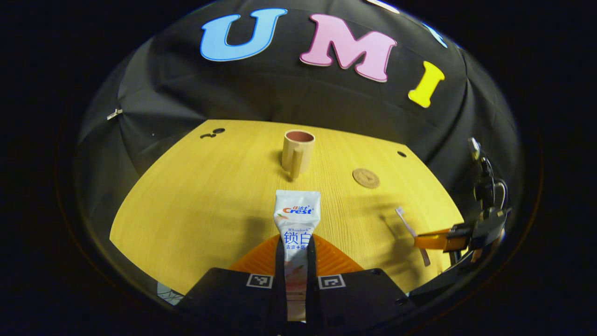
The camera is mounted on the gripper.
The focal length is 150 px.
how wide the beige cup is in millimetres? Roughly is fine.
71 mm
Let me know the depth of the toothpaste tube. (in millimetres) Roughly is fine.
139 mm
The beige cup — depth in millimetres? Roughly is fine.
339 mm
